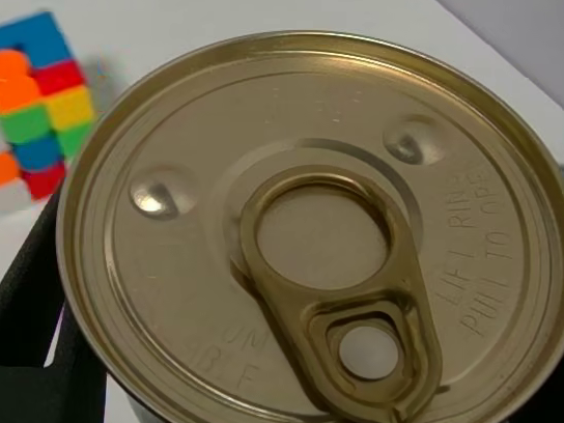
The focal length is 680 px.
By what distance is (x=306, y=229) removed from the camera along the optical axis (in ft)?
0.311

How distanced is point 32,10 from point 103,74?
0.245 feet

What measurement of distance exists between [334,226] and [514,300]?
26mm

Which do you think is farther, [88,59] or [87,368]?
[88,59]

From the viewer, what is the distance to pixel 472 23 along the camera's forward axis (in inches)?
14.76

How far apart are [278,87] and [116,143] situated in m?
0.027

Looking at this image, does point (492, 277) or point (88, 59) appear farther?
point (88, 59)

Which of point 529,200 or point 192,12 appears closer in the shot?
point 529,200

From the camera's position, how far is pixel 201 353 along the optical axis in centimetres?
8.5

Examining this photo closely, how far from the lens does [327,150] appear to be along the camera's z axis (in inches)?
4.00

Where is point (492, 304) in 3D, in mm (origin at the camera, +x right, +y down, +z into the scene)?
(28, 12, 92)

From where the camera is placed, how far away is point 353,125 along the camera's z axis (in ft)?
0.342

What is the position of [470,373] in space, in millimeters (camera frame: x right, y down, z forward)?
(23, 20, 87)

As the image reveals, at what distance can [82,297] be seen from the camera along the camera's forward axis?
0.288ft

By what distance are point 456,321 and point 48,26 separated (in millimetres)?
238

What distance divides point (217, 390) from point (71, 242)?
0.095 ft

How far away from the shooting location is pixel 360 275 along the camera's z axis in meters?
0.092

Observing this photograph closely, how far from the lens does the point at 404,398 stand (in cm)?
8.2

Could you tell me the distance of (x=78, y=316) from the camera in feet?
0.280

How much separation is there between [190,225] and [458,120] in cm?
4.5

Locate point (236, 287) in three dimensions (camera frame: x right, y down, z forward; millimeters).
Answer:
(-6, 10, 90)
